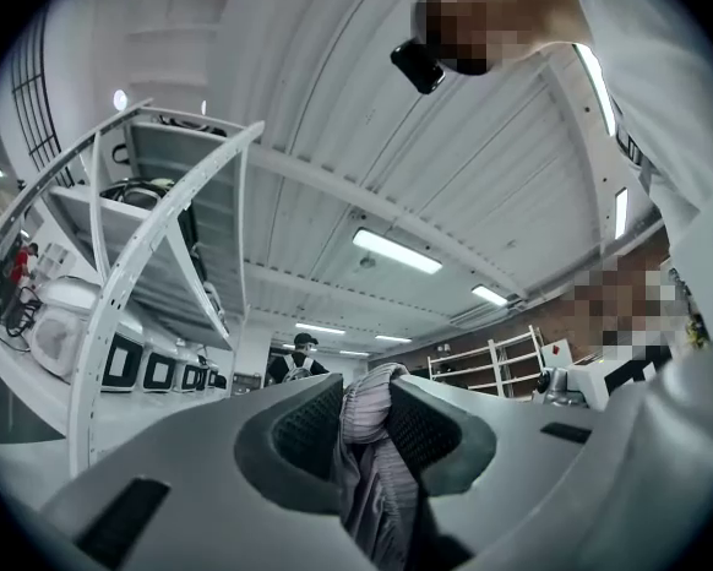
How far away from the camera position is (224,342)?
124.1 cm

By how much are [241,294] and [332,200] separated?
1.327 m

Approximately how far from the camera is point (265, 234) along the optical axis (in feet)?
7.761

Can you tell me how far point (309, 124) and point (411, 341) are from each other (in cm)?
548.9

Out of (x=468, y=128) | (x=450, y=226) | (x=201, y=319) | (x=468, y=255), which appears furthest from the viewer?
(x=468, y=255)

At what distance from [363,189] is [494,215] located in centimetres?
163.8

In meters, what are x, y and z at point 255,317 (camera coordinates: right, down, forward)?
(-2.805, 0.903, 4.750)

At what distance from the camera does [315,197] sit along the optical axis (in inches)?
73.90

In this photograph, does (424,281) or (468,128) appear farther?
(424,281)

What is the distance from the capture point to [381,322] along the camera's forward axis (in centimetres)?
491.0

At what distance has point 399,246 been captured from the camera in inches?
76.99

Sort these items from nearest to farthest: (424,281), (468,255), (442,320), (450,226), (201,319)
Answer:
(201,319) → (450,226) → (468,255) → (424,281) → (442,320)

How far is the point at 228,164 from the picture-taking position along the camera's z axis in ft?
1.833

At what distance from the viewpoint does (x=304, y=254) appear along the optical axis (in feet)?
8.877

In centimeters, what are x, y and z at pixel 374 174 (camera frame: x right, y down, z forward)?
(16.9, -108.0, 163.4)

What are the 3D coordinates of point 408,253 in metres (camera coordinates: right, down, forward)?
(0.586, -0.367, 2.021)

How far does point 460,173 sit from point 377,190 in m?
0.855

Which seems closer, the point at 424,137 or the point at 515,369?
the point at 424,137

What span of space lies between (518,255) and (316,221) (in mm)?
3184

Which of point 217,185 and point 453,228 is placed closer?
point 217,185

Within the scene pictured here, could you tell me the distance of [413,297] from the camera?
375.2cm

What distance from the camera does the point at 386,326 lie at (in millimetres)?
5137

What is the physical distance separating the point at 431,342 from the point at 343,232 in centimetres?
442.7
